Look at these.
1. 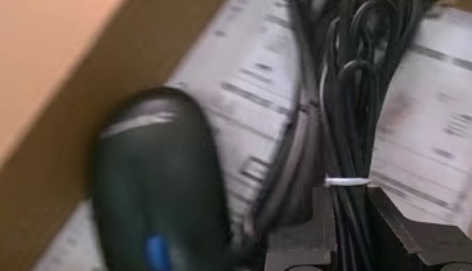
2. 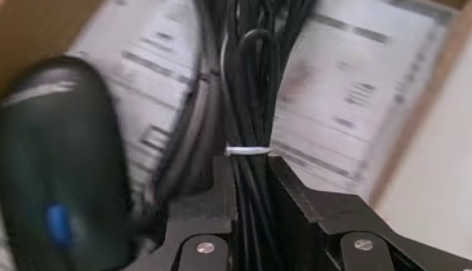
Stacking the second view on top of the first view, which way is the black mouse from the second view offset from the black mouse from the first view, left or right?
Left.

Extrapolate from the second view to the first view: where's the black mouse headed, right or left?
Right.

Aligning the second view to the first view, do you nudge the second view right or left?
Right.

